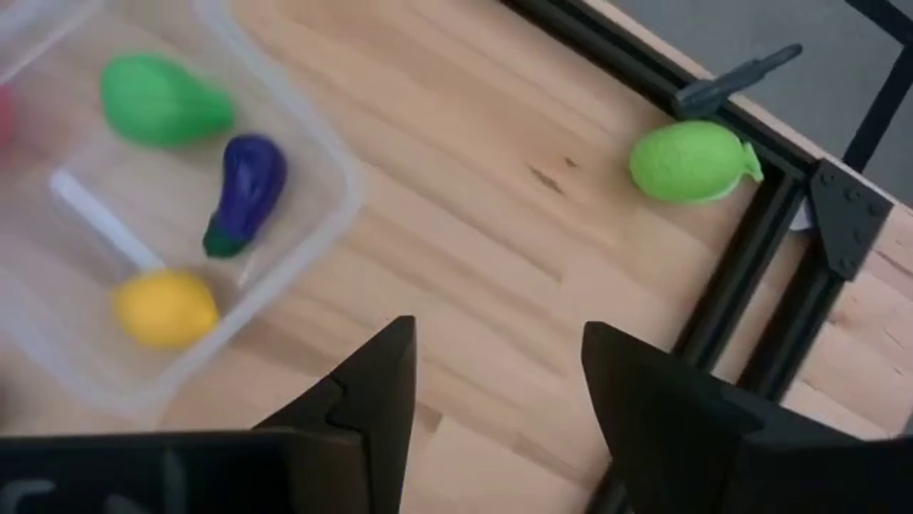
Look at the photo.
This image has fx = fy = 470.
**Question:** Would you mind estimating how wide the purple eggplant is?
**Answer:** About 1.1 in.

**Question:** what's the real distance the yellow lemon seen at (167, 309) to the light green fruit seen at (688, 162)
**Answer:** About 12.1 in.

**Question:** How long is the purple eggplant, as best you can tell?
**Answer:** About 2.8 in.

